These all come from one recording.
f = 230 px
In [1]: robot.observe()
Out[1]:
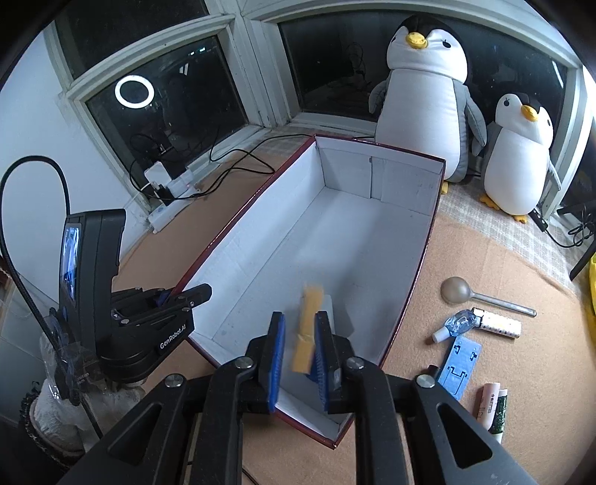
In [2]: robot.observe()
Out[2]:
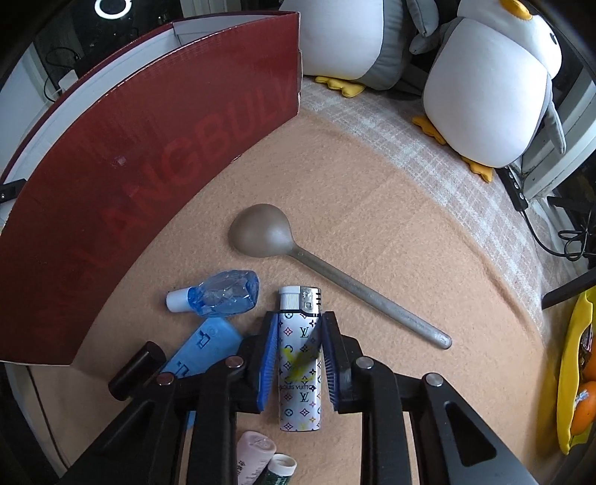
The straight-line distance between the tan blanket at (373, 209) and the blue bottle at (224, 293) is 4.5 inches.
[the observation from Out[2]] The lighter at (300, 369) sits 4.2 inches from the camera.
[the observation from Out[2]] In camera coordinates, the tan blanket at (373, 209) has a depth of 6.1 inches.
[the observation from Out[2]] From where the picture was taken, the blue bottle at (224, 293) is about 4.4 inches away.
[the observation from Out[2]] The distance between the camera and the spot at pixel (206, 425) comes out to 1.9 inches.
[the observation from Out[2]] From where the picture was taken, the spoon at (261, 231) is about 5.4 inches away.
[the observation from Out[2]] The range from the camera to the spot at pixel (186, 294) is 4.7 inches.
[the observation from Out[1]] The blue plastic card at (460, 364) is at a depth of 7.4 inches.
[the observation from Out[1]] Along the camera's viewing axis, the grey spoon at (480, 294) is 8.8 inches out.
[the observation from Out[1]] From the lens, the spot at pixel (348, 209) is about 13.7 inches away.
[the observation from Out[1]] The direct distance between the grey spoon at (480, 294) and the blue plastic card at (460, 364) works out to 3.8 inches.
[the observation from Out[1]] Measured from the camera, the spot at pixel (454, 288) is 9.3 inches away.
